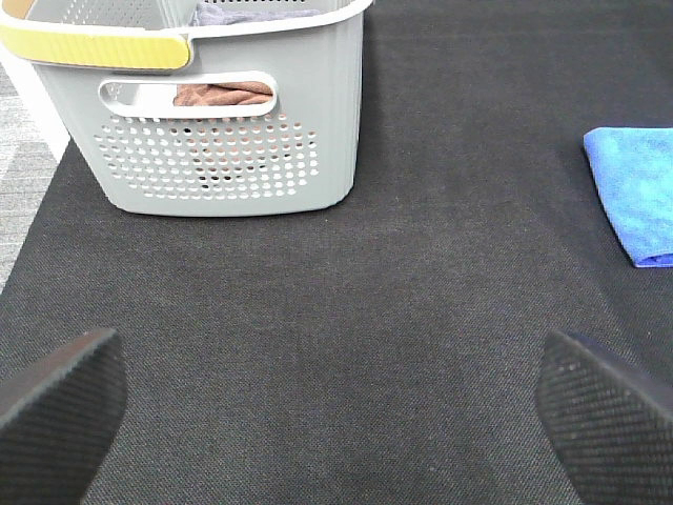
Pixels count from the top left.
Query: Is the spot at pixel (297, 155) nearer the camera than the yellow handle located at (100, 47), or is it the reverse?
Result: yellow handle located at (100, 47)
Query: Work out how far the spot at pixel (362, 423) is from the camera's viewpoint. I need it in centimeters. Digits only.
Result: 33.0
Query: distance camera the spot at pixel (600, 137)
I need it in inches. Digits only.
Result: 17.9
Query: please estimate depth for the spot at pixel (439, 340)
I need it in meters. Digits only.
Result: 0.363
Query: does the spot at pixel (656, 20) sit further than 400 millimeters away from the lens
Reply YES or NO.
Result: YES.
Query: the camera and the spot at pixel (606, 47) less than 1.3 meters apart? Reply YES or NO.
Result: YES.
